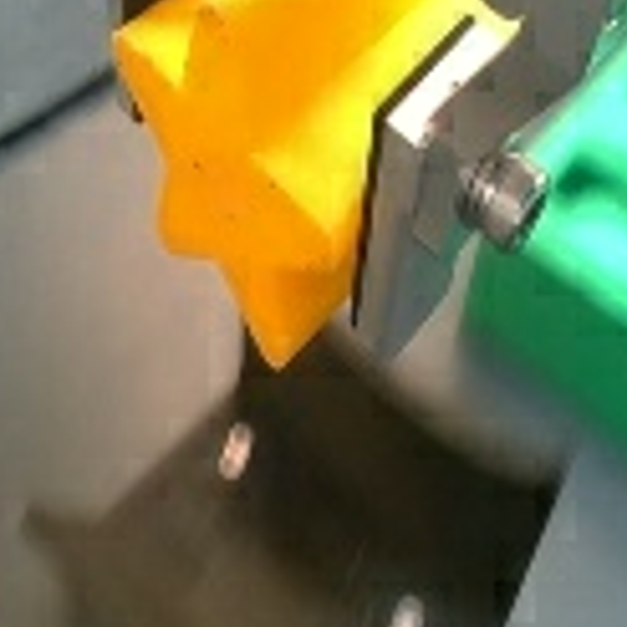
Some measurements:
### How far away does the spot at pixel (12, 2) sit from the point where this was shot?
About 39.5 centimetres from the camera.

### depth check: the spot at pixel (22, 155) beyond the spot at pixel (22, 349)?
yes

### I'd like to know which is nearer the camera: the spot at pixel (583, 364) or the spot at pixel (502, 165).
The spot at pixel (502, 165) is closer.

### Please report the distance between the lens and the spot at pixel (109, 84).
Somewhere near 42.8 centimetres.

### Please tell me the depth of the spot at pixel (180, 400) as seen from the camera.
31.7 centimetres from the camera.

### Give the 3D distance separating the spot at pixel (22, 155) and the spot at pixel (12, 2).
Roughly 6.0 centimetres.

